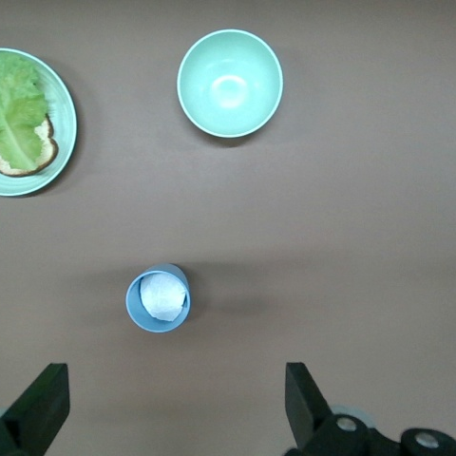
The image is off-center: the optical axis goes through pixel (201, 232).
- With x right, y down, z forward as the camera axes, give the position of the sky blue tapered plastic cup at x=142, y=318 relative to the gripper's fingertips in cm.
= (-6.6, 5.0, 31.5)
